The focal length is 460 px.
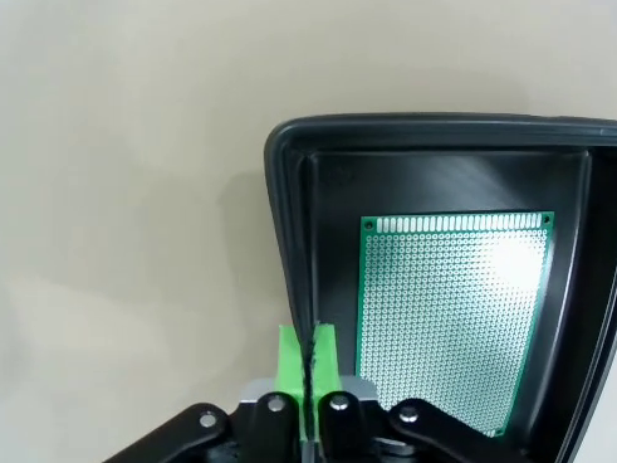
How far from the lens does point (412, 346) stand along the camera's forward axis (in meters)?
0.18

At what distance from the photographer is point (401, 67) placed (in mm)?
143

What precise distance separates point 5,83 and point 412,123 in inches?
5.68

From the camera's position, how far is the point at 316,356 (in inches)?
5.14

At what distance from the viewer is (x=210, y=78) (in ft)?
0.47

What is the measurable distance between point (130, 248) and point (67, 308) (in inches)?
1.68

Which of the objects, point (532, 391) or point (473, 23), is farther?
point (532, 391)

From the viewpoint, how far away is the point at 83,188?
15.2 centimetres

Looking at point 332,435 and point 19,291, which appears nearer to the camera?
point 332,435

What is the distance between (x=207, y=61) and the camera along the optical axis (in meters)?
0.14

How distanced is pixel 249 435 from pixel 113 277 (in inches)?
3.66

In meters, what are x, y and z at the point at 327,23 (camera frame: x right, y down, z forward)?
(0.006, -0.068, 0.137)

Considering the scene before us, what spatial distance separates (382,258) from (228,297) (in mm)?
59

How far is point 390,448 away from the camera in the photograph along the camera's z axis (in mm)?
97

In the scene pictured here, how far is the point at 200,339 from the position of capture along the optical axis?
175 mm

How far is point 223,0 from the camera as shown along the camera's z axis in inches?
5.25

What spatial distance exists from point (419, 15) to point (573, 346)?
0.15 meters

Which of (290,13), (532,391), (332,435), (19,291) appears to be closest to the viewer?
(332,435)

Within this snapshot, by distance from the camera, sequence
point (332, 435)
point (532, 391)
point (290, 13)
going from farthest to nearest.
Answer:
point (532, 391) → point (290, 13) → point (332, 435)

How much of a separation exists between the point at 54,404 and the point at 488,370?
203 millimetres

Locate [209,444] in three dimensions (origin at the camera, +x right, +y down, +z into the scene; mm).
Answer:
(-22, 48, 94)

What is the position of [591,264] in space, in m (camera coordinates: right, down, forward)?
(0.116, 0.015, 0.162)
